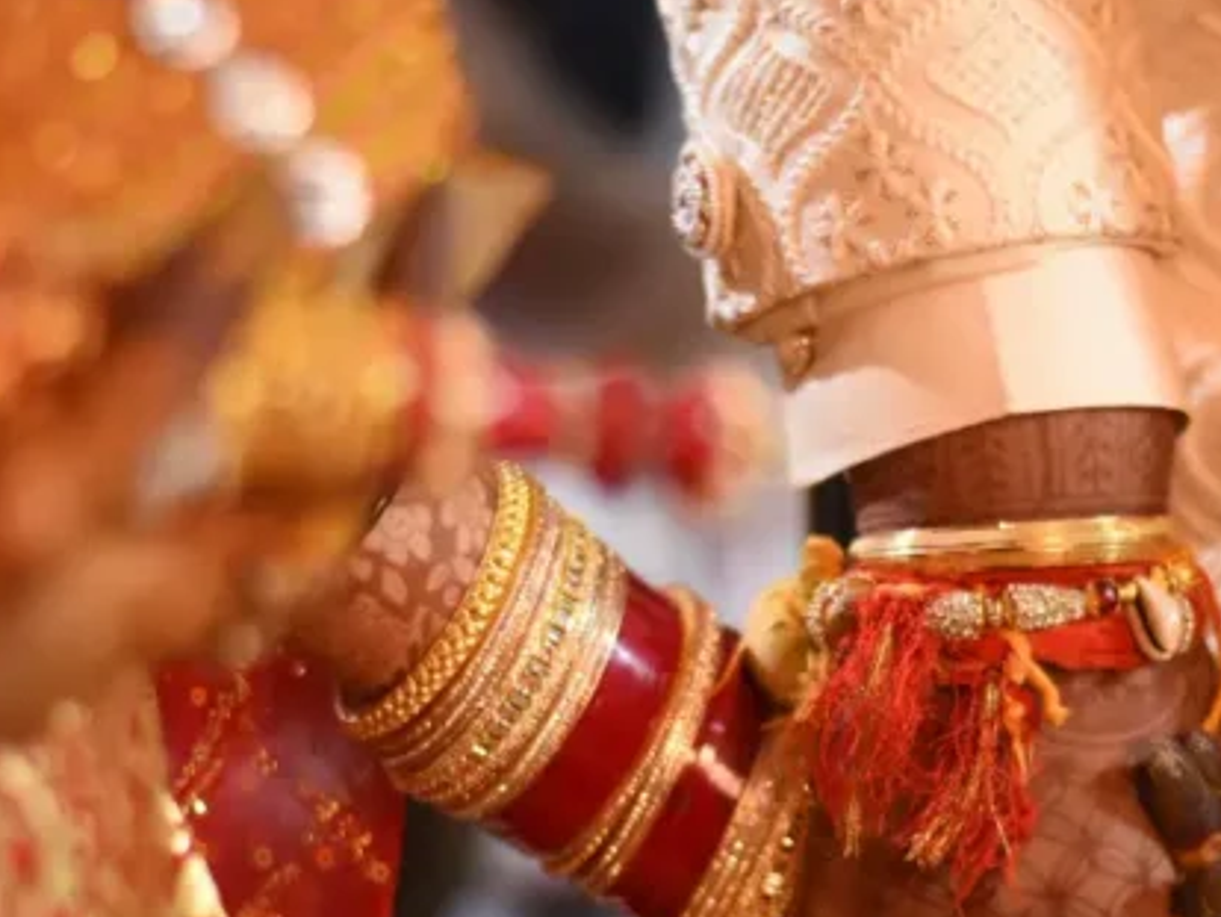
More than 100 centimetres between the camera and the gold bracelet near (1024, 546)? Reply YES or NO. NO.
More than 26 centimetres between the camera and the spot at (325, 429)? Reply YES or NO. YES.
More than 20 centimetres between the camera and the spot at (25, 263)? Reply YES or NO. YES.
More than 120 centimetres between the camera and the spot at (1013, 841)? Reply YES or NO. NO.
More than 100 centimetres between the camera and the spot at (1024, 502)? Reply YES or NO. NO.
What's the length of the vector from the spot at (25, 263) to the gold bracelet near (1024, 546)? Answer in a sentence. The gold bracelet near (1024, 546) lies at a distance from the spot at (25, 263) of about 0.358 metres.
